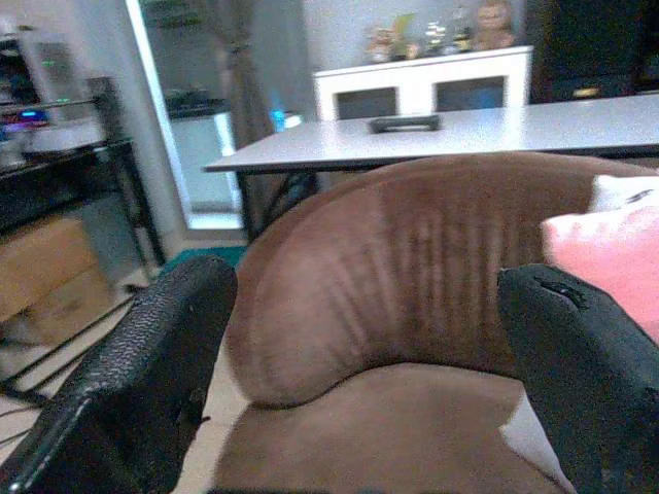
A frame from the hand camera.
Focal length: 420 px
The spot at pixel [611, 246] appears at a camera distance of 34.4 cm.
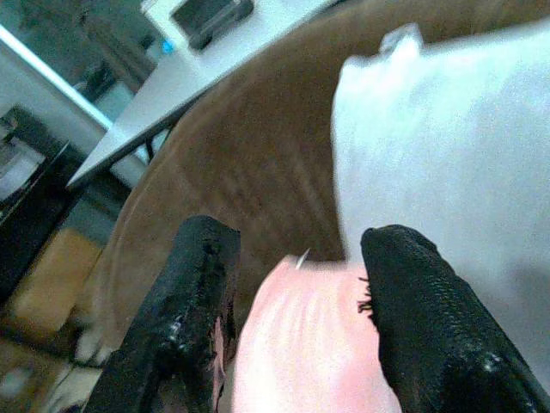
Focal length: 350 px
The spot at pixel [122, 308] appears at a camera distance of 57.1 cm.
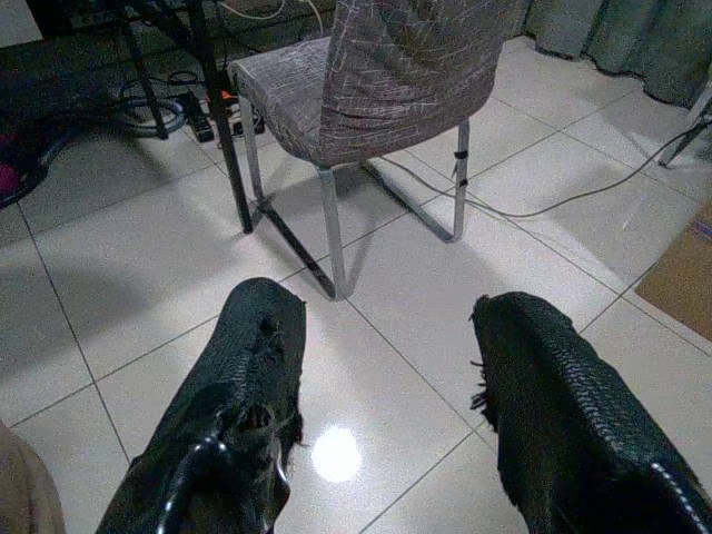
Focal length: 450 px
The spot at pixel [1, 193] appears at a camera distance of 122.6 cm.
